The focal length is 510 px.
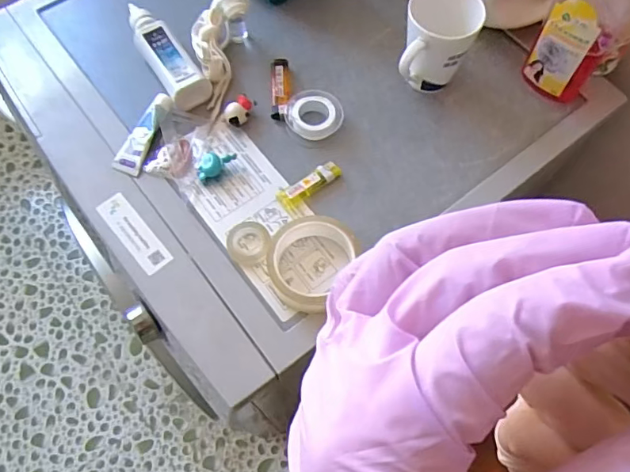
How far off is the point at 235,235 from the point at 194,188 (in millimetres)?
75

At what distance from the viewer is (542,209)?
0.13 m

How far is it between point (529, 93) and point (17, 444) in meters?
1.36

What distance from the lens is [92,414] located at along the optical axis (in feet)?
4.19

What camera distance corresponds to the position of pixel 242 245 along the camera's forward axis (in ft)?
1.79

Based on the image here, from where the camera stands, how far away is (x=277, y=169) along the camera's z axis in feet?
1.93

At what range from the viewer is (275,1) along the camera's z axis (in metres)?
0.67

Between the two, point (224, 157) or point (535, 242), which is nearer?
point (535, 242)

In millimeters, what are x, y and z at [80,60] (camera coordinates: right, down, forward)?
(-295, -221, 643)

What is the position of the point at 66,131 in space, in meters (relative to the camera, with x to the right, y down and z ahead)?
(-0.292, -0.124, 0.602)

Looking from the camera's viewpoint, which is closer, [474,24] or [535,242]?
[535,242]

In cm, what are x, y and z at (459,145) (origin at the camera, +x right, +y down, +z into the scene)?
(17.0, -10.7, 60.2)

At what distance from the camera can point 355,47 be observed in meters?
0.66

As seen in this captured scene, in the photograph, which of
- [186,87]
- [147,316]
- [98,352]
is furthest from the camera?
[98,352]

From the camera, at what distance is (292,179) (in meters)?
0.58

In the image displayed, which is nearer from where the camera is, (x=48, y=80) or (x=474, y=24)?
(x=474, y=24)

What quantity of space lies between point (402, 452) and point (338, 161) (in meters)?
0.51

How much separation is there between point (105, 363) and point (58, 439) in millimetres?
204

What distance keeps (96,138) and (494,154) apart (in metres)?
0.47

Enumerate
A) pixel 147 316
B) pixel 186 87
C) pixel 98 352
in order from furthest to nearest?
pixel 98 352, pixel 186 87, pixel 147 316

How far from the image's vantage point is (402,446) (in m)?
0.10

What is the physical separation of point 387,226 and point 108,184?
315 mm

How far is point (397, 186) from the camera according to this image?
581 mm
